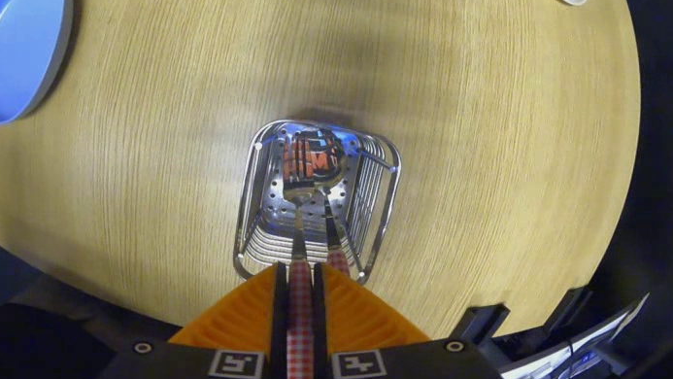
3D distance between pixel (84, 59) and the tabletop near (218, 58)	15 cm
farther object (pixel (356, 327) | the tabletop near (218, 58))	The tabletop near (218, 58)
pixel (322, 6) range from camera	22 cm
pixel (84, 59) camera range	21 cm
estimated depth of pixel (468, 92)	24 cm
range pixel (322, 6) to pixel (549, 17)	24 cm
